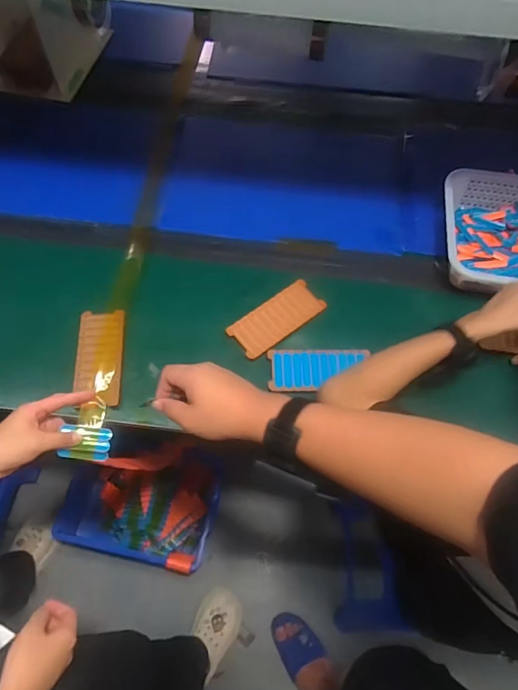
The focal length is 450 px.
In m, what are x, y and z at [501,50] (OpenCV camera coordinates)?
(0.461, -0.560, 0.859)

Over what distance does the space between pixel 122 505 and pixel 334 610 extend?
0.675 meters

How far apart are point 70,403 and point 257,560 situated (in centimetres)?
95.9

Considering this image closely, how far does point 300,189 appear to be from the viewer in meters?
1.058

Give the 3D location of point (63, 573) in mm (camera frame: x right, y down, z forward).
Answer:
(-549, 644, 1272)

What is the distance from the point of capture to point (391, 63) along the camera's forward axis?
3.196 feet

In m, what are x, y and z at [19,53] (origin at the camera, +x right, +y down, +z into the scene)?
(-0.535, -0.652, 1.012)

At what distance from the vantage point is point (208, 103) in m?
1.135

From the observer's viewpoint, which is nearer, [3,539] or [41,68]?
[41,68]

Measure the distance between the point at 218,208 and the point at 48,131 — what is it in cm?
47.2

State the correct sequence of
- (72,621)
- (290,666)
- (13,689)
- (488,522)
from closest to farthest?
1. (488,522)
2. (13,689)
3. (72,621)
4. (290,666)

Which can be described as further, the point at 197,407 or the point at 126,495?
the point at 126,495

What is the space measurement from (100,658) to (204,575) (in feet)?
1.801

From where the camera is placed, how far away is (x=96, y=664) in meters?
0.795

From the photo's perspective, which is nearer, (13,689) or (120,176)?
(13,689)

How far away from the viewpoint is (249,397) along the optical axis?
48.2 centimetres

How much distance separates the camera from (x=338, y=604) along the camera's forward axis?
4.146ft

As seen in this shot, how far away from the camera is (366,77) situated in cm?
100.5

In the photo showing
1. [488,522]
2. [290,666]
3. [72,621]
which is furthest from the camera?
[290,666]

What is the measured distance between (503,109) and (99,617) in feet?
5.217

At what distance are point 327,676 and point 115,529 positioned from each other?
2.332 ft

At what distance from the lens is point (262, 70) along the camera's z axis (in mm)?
1055

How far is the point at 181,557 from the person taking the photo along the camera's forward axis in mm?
1230
